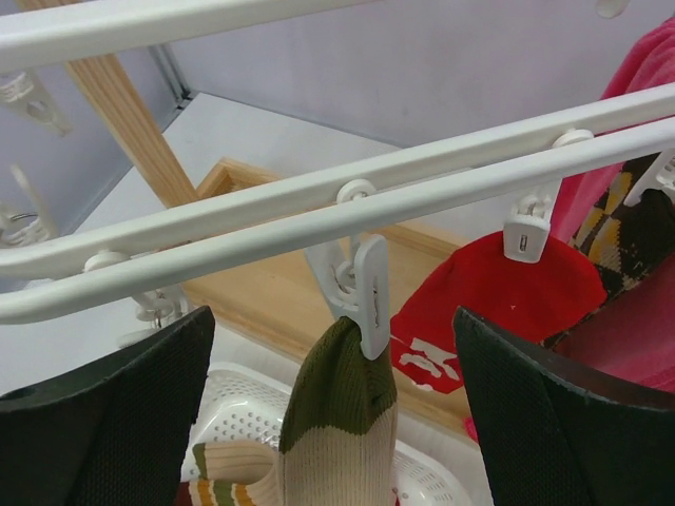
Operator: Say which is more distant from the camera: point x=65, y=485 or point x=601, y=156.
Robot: point x=601, y=156
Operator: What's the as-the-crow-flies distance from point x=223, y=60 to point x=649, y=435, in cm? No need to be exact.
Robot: about 84 centimeters
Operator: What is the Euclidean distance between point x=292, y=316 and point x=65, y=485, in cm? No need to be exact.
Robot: about 51 centimeters
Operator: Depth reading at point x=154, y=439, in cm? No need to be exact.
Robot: about 10 centimeters
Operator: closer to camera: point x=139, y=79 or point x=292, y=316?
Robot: point x=292, y=316
